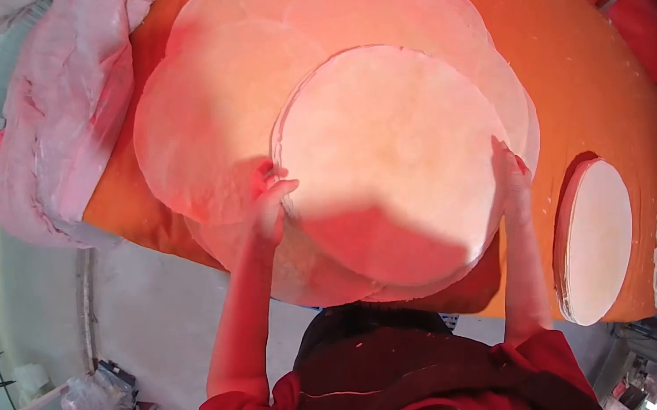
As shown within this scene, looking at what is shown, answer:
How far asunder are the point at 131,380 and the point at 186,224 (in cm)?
154.5

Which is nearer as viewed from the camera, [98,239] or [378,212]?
[378,212]

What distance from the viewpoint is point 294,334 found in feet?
3.707

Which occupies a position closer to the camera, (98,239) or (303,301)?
(303,301)

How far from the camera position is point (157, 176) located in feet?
1.307

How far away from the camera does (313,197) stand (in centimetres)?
39.2

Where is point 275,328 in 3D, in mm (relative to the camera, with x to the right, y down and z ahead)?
(-234, 568, 1144)

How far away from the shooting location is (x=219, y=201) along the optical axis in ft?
1.291

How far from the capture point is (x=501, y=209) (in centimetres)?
37.7

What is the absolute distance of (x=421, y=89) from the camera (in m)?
0.401

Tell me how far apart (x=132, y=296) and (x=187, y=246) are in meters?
1.250

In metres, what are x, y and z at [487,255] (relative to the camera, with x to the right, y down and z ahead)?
(0.271, 0.084, 0.400)

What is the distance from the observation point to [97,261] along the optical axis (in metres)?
1.125

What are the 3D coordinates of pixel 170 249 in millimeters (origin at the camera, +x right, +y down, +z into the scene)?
(-270, 76, 408)

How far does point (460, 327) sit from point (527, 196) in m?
1.026

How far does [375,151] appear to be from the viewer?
0.394m

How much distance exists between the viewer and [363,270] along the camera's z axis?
1.280 feet

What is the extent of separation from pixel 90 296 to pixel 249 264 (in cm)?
160.9

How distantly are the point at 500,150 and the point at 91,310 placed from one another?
6.481 feet

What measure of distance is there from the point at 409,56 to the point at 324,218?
313 millimetres
